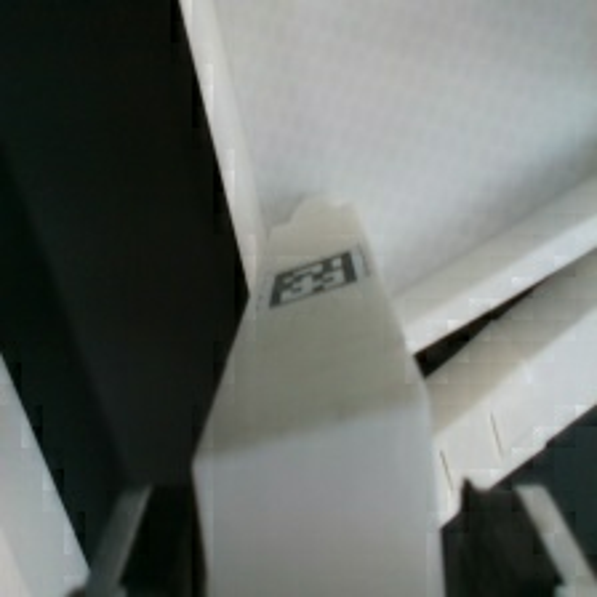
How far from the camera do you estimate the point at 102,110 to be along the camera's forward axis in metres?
0.176

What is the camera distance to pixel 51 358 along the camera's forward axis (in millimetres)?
192

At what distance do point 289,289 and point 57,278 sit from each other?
140 mm

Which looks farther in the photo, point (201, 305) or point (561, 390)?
point (201, 305)

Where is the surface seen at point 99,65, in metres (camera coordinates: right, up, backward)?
(-0.083, 0.053, -0.173)

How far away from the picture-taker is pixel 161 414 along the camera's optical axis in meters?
0.194

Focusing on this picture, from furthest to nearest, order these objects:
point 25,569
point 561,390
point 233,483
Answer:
point 25,569
point 561,390
point 233,483

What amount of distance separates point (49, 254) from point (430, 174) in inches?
6.49

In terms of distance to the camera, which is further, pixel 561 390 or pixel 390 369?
pixel 561 390

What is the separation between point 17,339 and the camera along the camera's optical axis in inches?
7.56

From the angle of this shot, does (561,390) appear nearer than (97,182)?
Yes

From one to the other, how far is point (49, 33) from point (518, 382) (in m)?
0.200

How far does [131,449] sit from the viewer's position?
197 millimetres

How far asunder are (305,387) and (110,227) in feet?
0.493

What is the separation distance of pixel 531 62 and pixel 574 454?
0.100 m

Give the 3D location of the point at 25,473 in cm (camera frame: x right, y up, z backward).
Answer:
(-12.6, -4.6, -19.1)

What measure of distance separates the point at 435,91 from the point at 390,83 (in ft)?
0.059

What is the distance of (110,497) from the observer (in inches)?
7.91

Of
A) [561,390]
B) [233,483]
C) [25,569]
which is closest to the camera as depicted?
[233,483]

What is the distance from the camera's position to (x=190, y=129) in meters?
0.175

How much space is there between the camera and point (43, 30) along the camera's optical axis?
17.2 centimetres

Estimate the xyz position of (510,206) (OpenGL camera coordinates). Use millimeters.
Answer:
(85, 20, -173)

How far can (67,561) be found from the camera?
199 millimetres
